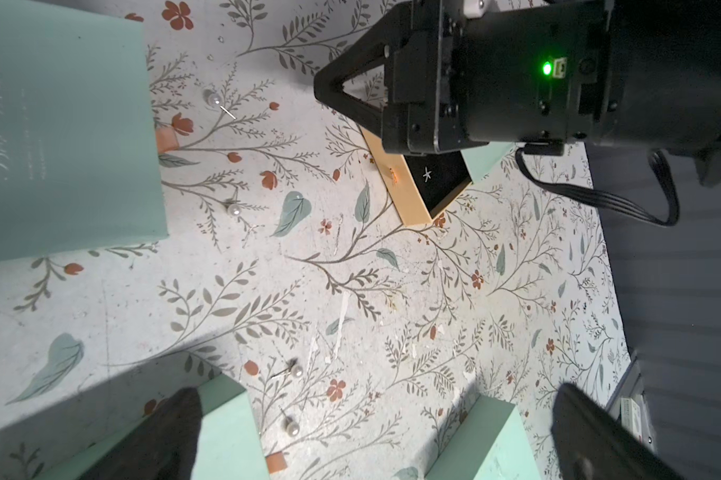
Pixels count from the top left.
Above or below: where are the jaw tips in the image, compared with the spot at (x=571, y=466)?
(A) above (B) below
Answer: A
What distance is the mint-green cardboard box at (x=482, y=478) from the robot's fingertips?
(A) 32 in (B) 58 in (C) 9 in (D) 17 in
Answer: C
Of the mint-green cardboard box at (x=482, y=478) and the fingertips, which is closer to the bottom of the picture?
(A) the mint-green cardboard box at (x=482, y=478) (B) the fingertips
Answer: A
